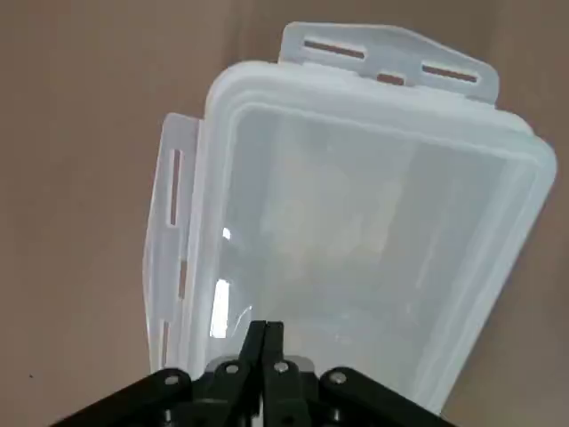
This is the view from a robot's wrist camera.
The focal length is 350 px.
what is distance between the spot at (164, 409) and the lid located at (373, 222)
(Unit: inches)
I'd say 7.7 in.
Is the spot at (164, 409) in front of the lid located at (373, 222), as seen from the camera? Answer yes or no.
Yes.
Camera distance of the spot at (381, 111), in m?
0.152 m, roughly.
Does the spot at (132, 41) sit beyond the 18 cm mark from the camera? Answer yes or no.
Yes.
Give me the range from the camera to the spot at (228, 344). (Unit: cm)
25.3 cm.
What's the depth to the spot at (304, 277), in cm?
27.0 cm from the camera.
